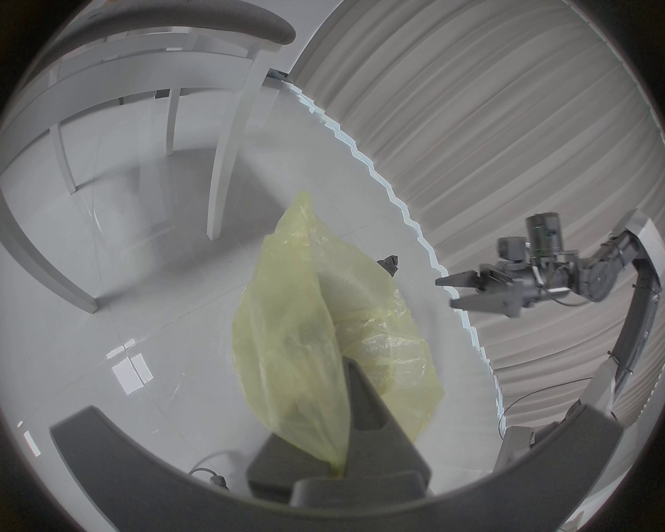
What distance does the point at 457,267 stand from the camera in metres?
1.129

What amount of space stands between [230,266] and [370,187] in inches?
38.46

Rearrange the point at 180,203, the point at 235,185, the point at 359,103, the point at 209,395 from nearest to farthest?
the point at 209,395
the point at 180,203
the point at 235,185
the point at 359,103

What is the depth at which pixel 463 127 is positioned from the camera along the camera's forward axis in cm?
77.3

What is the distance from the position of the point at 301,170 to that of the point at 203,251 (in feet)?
1.837

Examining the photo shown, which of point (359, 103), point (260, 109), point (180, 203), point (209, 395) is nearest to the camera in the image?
point (209, 395)

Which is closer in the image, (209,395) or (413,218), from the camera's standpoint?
(209,395)

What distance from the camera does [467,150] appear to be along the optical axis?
822 millimetres

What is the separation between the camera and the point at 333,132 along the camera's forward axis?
3.984ft

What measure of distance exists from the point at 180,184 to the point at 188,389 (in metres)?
0.523

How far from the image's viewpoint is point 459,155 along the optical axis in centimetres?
86.4

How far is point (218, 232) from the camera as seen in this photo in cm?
38.9

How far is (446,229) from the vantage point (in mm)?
1074

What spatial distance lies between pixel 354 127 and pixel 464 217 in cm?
103.8

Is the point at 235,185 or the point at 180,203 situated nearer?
the point at 180,203

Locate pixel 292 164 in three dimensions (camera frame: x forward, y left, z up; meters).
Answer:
(0.721, 0.180, 0.454)

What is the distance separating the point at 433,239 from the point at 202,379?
1.384 m

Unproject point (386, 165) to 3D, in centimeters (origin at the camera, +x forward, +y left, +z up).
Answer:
(115.4, -37.8, 72.9)

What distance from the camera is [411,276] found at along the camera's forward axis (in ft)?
2.968

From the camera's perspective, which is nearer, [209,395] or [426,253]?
[209,395]

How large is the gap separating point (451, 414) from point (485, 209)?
3.938 feet

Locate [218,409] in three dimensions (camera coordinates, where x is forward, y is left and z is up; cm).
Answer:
(25.8, 22.9, -28.5)

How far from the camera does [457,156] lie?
2.860 feet
